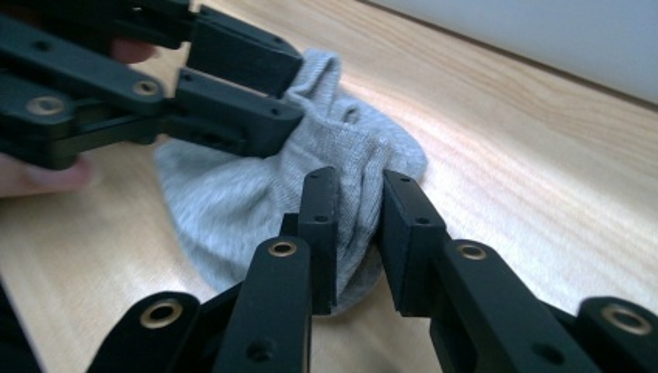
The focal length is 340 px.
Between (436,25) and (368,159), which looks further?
(436,25)

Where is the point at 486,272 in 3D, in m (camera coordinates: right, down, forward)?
(0.028, 0.015, 0.060)

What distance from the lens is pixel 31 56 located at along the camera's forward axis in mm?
78

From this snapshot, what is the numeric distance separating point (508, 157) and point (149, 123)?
119 millimetres

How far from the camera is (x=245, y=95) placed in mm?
93

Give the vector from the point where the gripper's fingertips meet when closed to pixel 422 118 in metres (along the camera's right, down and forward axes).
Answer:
(0.030, -0.034, 0.025)

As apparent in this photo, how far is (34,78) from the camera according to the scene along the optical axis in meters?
0.08

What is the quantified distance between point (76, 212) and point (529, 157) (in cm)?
17.9

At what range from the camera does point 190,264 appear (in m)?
0.12

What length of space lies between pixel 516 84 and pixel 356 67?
0.07 meters

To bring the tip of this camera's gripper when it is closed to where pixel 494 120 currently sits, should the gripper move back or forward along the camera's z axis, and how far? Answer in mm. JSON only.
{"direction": "forward", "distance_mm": 20}

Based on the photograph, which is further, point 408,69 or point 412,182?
point 408,69

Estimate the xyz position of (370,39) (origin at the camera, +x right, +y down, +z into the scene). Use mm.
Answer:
(21, -72, 166)

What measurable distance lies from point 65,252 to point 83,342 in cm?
3.7

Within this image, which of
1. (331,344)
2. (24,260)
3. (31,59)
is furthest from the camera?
(24,260)

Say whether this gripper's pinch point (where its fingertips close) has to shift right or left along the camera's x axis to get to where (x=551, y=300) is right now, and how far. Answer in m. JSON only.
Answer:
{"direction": "right", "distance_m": 0.057}

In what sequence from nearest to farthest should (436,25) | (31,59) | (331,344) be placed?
(31,59)
(331,344)
(436,25)

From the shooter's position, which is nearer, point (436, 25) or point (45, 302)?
point (45, 302)

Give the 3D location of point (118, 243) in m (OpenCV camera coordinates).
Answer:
(-0.080, 0.022, 0.128)

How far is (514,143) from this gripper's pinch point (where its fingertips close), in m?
0.07

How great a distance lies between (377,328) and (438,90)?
0.10 metres

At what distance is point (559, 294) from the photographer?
0.10m

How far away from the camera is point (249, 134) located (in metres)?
0.10

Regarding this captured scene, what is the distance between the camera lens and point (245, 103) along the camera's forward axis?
0.09 m

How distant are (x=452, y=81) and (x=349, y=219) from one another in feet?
0.30

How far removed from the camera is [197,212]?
0.10 meters

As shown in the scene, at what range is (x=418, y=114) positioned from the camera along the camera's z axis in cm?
13.9
